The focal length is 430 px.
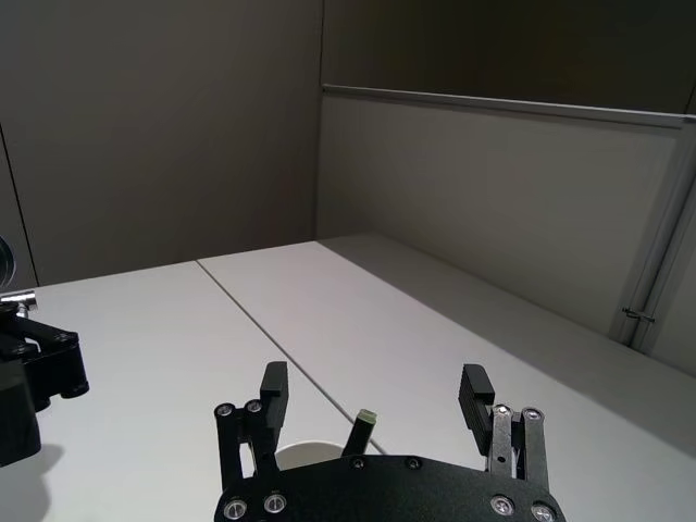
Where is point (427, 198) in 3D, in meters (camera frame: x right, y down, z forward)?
(0.187, -0.155, 1.033)

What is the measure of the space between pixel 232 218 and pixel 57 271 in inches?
24.07

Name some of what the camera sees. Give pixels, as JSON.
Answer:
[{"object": "pen", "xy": [364, 425]}]

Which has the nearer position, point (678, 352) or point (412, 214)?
point (678, 352)

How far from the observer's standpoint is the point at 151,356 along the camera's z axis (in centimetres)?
60.1

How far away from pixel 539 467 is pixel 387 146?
1034mm

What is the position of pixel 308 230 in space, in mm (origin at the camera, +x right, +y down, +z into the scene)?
(-191, -147, 1948)

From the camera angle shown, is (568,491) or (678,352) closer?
(568,491)

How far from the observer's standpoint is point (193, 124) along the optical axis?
4.780ft

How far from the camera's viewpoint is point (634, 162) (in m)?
0.678

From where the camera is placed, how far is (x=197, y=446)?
46.3 centimetres

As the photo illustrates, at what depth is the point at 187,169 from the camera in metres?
1.501

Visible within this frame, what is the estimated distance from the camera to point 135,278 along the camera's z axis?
2.664 feet

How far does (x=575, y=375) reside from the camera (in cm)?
64.7

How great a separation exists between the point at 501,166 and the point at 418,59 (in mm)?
1349

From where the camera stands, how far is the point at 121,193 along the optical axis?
4.580 feet

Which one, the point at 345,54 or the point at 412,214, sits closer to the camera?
the point at 412,214

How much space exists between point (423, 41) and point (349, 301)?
1632 mm
